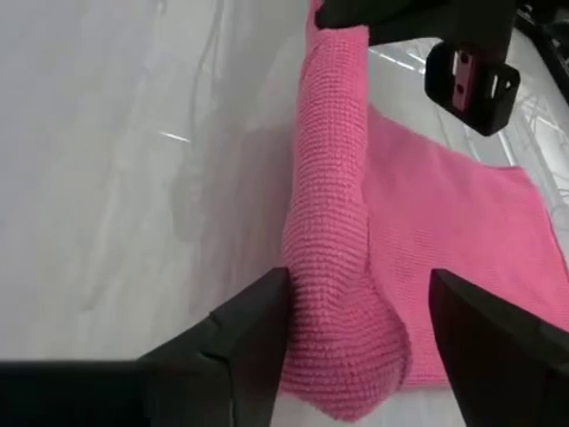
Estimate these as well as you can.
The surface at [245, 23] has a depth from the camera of 22.6 cm.
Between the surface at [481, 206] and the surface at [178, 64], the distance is 20.1 cm.
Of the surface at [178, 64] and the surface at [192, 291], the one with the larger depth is the surface at [178, 64].
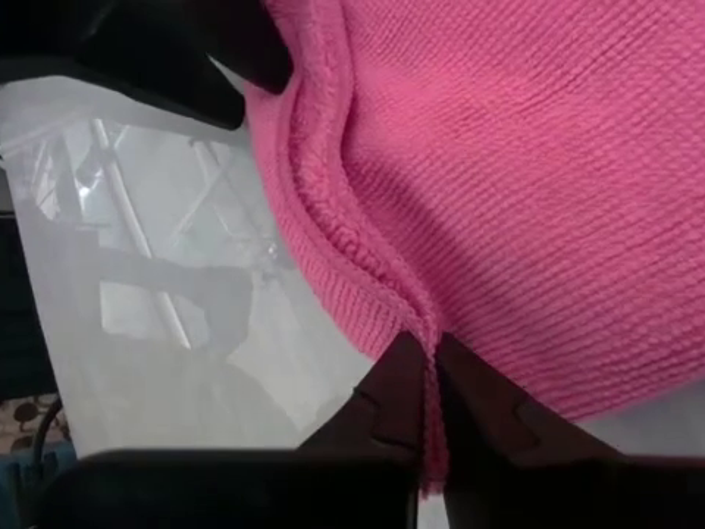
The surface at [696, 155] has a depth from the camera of 8.2 cm.
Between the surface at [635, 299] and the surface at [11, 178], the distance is 45.1 cm.
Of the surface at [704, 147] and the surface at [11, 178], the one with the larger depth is the surface at [11, 178].
